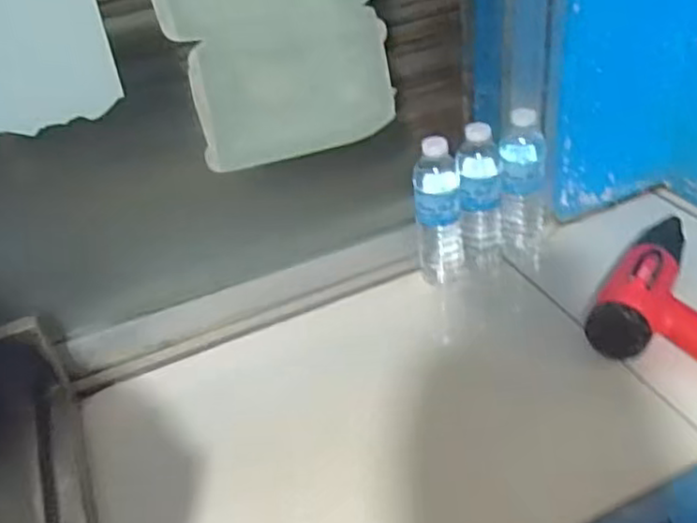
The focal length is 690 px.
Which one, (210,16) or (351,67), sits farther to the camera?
(351,67)

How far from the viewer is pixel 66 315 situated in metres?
0.81

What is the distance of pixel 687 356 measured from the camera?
75.1 cm

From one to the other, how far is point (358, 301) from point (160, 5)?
46.0cm

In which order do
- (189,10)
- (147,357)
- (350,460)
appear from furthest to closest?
(147,357), (350,460), (189,10)

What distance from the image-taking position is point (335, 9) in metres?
0.74

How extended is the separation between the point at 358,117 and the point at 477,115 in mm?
391

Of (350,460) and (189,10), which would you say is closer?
(189,10)

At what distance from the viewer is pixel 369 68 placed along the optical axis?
79.3cm

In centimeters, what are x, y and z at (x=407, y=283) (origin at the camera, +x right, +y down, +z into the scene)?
(8.2, 3.0, 95.2)

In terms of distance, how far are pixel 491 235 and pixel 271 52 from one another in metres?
0.39

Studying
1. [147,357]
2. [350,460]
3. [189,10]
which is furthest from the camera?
[147,357]

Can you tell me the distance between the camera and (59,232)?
2.559 feet

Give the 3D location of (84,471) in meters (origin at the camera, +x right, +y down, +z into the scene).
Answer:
(-0.272, 0.217, 0.729)

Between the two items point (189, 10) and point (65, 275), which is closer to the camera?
point (189, 10)

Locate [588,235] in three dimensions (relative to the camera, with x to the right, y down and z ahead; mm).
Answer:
(354, -39, 1004)

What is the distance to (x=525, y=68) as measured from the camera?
2.868 ft

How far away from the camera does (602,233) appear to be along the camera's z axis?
1001 mm

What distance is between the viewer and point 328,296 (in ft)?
3.14

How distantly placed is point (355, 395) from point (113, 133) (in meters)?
0.41

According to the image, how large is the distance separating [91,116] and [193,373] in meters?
0.33

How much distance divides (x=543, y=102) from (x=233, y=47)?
43.1 centimetres

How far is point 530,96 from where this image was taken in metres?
0.90
